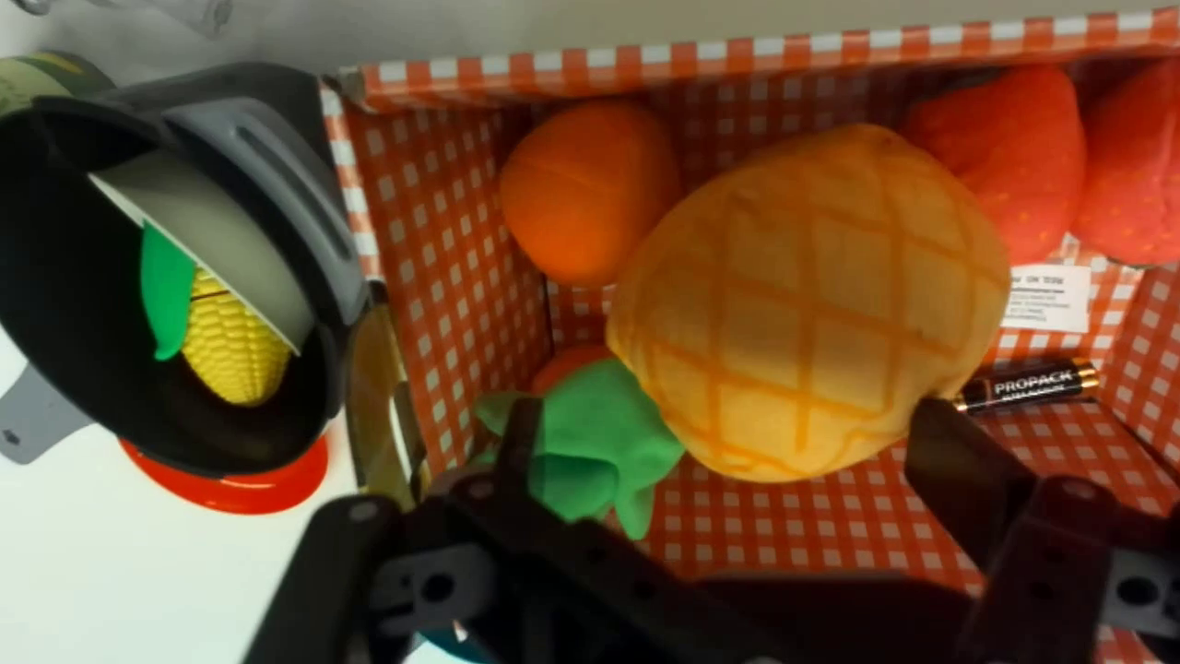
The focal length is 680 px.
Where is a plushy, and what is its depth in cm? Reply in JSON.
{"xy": [813, 289], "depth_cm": 14.6}
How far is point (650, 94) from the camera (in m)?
0.22
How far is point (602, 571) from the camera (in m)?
0.09
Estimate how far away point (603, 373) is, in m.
0.19
